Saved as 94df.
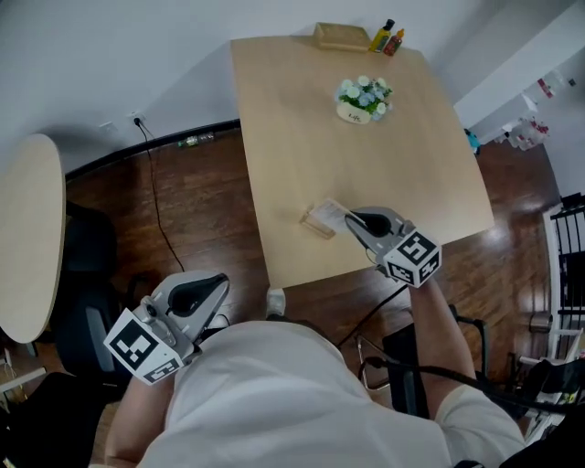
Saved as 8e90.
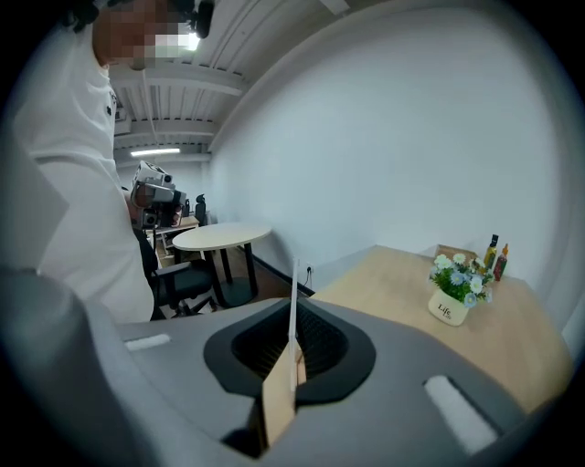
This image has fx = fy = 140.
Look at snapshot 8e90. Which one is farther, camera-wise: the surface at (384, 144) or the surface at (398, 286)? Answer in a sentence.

The surface at (384, 144) is the more distant one.

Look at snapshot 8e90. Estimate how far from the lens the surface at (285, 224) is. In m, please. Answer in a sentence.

It's 1.46 m away.

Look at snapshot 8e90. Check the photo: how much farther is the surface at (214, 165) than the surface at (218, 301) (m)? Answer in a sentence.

That's about 1.96 m.

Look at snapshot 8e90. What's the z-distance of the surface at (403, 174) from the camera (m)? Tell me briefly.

0.62 m, roughly.

